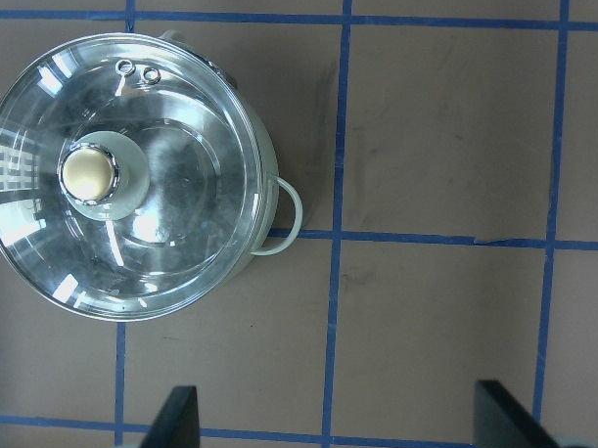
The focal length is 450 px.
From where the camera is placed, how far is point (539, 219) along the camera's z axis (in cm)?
50.2

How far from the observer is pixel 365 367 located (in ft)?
1.71

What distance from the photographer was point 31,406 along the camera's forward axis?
0.54 m

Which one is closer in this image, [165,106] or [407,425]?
[165,106]

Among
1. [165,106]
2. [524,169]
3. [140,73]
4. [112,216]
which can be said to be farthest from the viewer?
[524,169]

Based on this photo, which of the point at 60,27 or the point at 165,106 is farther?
the point at 60,27

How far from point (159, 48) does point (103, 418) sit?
0.43 metres

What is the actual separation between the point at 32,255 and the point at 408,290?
0.38m

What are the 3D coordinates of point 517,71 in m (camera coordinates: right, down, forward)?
(0.240, -0.167, 0.493)

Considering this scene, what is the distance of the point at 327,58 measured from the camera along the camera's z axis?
1.646 feet

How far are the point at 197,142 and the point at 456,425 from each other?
427mm

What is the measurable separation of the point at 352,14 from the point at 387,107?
10.9 centimetres

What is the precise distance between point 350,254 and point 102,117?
0.960 feet

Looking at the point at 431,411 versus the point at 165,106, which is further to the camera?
the point at 431,411

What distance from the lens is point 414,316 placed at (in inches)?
20.27

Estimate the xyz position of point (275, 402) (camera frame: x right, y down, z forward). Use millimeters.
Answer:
(-27, 208, 528)

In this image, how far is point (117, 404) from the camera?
21.13 inches

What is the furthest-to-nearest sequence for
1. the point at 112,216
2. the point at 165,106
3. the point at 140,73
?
the point at 165,106, the point at 140,73, the point at 112,216

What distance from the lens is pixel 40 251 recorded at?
1.330ft

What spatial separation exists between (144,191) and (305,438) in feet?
1.16

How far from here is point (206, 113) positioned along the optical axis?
405 millimetres

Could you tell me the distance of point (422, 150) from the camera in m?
0.50

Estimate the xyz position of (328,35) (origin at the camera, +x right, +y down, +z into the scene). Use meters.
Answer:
(0.033, -0.209, 0.500)
